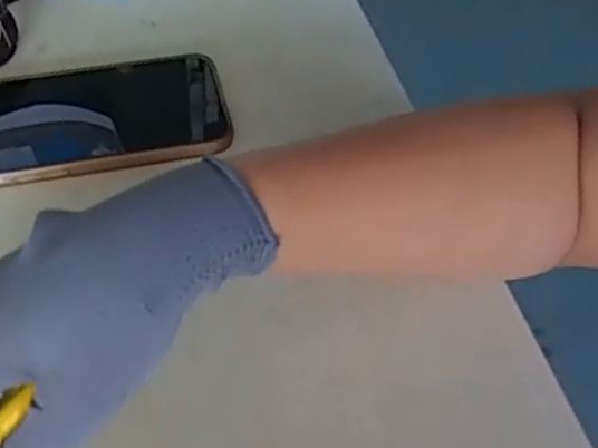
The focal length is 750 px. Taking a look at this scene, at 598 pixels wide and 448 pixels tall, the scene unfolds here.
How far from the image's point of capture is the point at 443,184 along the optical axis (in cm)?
30.0

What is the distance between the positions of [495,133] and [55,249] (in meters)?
0.180

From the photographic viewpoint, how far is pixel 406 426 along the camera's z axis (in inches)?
11.96

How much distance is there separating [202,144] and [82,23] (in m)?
0.143

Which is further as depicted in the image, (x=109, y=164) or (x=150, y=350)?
(x=109, y=164)

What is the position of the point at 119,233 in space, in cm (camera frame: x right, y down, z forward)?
(-5.8, 0.3, 24.2)

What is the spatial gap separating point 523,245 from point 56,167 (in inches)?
8.93

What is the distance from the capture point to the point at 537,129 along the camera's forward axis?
32.2 centimetres

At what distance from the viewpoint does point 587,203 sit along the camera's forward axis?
33.0cm

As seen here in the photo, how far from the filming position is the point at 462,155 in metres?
0.300

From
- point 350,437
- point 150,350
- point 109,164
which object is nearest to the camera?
point 150,350

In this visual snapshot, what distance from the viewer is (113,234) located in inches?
9.55

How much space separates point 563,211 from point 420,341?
0.084 metres

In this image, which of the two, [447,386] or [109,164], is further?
[109,164]

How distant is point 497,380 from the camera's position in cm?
32.0

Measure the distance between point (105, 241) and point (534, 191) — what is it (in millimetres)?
180

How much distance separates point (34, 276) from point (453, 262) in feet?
0.558

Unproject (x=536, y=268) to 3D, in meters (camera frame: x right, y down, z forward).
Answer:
(0.106, 0.020, 0.345)

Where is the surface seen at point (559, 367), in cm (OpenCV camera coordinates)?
(24.3, 13.4, 71.5)

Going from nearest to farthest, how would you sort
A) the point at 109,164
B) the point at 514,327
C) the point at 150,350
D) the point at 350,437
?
the point at 150,350
the point at 350,437
the point at 514,327
the point at 109,164

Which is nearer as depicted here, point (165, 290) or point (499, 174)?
point (165, 290)

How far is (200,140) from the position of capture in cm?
38.8

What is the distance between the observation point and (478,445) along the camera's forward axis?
1.001 feet
